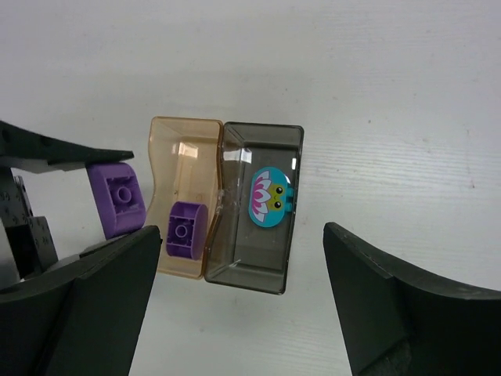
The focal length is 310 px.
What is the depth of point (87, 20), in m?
0.432
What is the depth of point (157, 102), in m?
0.399
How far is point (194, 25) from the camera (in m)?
0.396
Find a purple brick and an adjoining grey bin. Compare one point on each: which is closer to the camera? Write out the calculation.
Purple brick: at (113, 180), depth ≈ 24.6 cm
Adjoining grey bin: at (247, 258), depth ≈ 35.8 cm
Compare the depths: 24.6 < 35.8
Closer to the camera: purple brick
